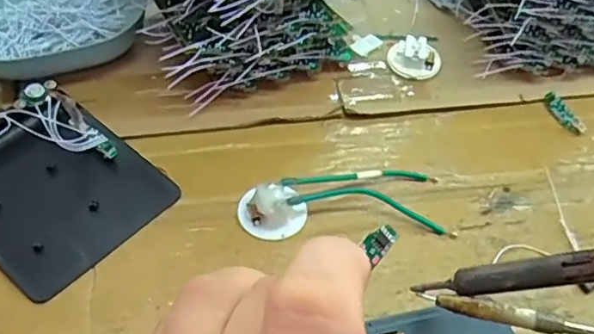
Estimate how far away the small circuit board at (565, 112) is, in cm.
43.2
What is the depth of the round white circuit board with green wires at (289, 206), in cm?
36.9
